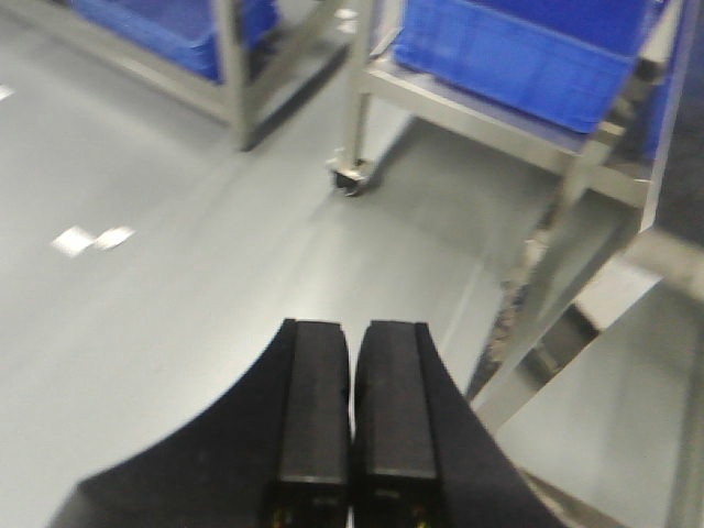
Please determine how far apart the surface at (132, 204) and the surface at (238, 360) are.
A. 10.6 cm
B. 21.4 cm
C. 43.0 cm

C

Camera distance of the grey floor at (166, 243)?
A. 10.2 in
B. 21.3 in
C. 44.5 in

C

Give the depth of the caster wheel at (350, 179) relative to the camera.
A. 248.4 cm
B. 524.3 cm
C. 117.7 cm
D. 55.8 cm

C

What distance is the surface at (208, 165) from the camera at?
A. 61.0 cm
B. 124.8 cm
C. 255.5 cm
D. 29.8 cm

B

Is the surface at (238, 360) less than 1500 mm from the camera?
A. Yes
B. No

A

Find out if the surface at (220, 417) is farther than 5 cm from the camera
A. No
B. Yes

B

